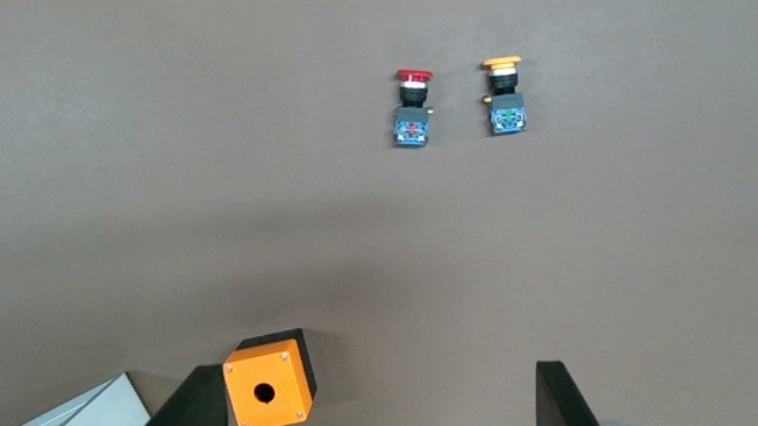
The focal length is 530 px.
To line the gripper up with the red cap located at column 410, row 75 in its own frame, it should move 0.4 inches right and 4.8 inches up.
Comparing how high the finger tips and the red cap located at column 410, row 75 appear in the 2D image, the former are lower.
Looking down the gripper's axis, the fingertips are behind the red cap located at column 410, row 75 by 15.2 inches.
